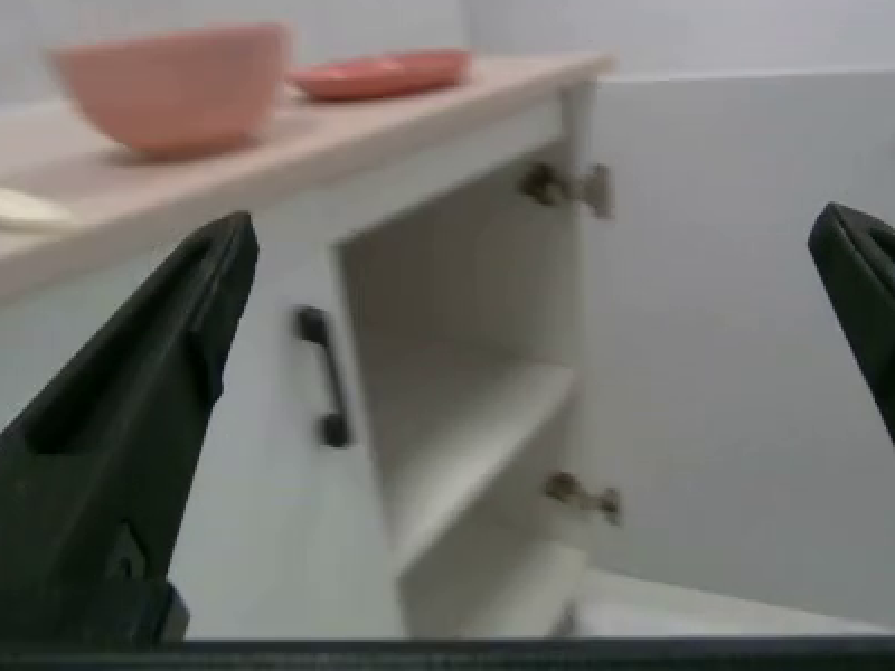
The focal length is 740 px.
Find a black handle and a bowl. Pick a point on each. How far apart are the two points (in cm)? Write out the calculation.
Black handle: at (314, 323), depth: about 51.5 cm
Bowl: at (173, 92), depth: about 44.3 cm
Gap across the image: about 15.9 cm
Depth gap = 51.5 - 44.3 = 7.2 cm
Total distance = sqrt(gap across the image^2 + depth gap^2) = sqrt(15.9^2 + 7.2^2) = 17.5 cm
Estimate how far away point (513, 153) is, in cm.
73.5
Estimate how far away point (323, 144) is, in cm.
50.5
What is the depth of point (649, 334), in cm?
82.7
